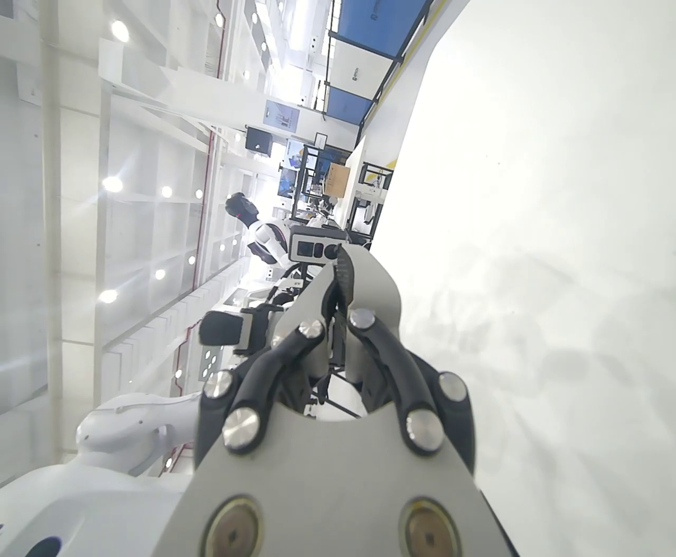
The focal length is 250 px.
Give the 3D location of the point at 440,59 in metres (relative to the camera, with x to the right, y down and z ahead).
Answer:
(0.194, -0.404, 0.466)

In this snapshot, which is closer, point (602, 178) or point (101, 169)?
point (602, 178)

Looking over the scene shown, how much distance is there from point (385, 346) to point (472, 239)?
0.241 metres

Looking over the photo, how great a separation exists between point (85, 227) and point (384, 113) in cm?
425.3

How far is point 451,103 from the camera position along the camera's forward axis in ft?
1.262

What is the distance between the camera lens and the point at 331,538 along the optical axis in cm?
4.4

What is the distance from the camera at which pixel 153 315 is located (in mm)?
4700

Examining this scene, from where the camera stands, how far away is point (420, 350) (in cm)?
31.9

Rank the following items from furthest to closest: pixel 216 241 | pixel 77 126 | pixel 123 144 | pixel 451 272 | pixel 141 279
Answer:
pixel 216 241
pixel 141 279
pixel 123 144
pixel 77 126
pixel 451 272

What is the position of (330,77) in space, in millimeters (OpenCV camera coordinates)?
(-161, -2745, 3450)

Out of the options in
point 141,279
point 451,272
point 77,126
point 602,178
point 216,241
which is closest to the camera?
point 602,178

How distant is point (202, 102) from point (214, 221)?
2.587m

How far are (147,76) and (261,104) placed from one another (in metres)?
1.432

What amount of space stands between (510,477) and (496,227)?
20.6cm

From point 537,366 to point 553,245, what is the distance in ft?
0.294

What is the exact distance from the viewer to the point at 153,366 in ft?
14.889

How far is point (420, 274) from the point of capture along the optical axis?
0.365 meters

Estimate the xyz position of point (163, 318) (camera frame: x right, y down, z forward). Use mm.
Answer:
(-3558, 1051, 4709)

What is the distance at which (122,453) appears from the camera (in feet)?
1.314

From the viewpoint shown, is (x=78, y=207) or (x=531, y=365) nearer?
(x=531, y=365)

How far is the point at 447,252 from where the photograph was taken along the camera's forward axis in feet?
1.015

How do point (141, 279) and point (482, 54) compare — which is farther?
point (141, 279)

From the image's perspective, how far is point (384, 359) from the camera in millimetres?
71
